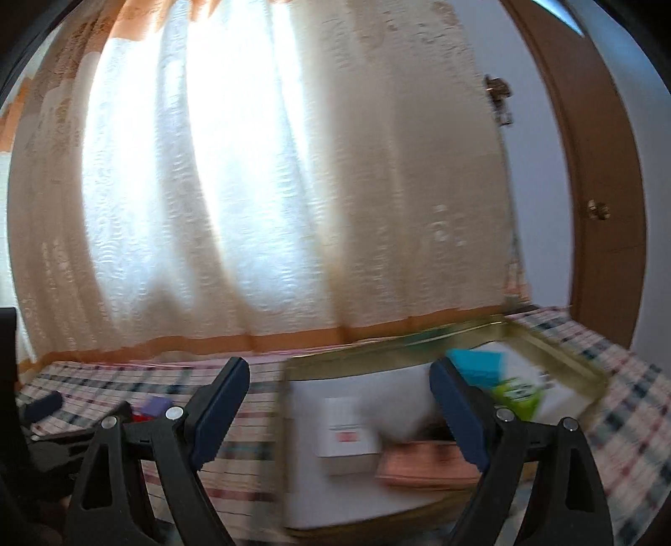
1. What's the z-distance of the surface at [294, 419] from the camera?
(a) 92 centimeters
(b) 183 centimeters
(c) 23 centimeters
(d) 46 centimeters
c
2. Say the depth of the surface at [451, 487].
(a) 12 centimeters
(b) 24 centimeters
a
3. Does the surface at [529, 199] appear closer to the camera than the surface at [258, 86] in this picture?
(a) No
(b) Yes
a
